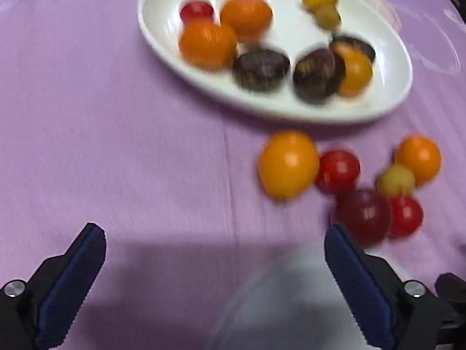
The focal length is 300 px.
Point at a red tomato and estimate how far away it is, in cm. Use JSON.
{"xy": [339, 166], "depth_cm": 16.7}
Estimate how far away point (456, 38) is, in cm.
33.4
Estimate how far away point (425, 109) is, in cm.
24.1
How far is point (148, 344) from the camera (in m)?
0.124
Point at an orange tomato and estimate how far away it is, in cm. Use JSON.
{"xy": [417, 153], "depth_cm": 17.6}
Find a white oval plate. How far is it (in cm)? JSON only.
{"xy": [295, 34], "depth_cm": 27.2}
